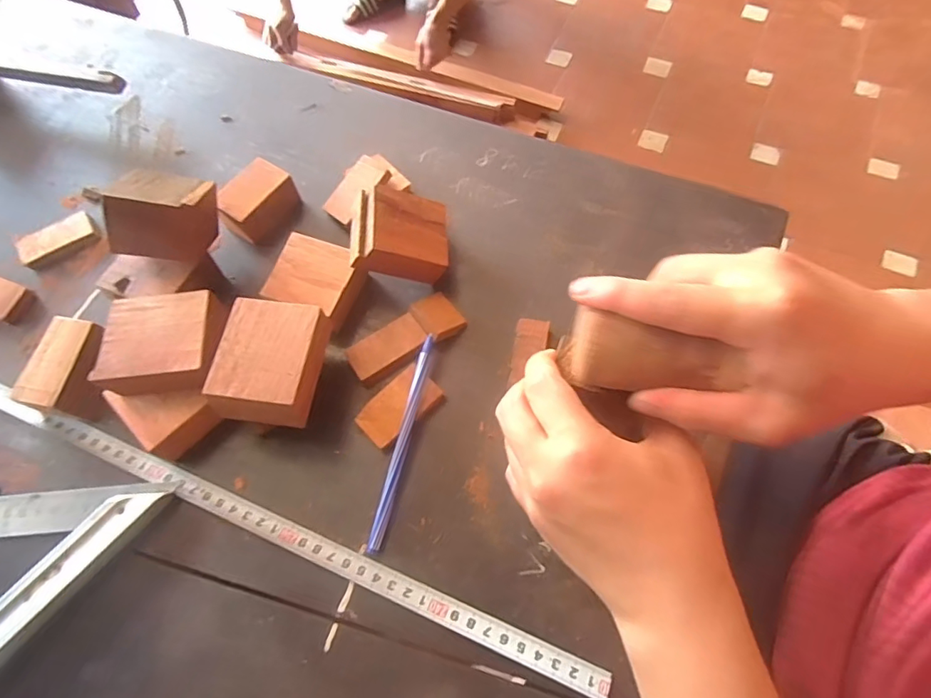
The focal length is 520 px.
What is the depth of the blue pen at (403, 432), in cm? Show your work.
Opposite edges: (430, 335), (372, 554)
Actual size across the line of sight ≈ 14.4 cm
Size in the image = √((430 - 372)² + (554 - 335)²) = 227 px
Depth = focal length · actual size / size in the image = 520 · 14.4 / 227 = 33.0 cm
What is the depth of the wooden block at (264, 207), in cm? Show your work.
Opposite edges: (230, 231), (289, 173)
Actual size across the line of sight ≈ 6.3 cm
Size in the image = √((289 - 230)² + (231 - 173)²) = 83 px
Depth = focal length · actual size / size in the image = 520 · 6.3 / 83 = 39.5 cm
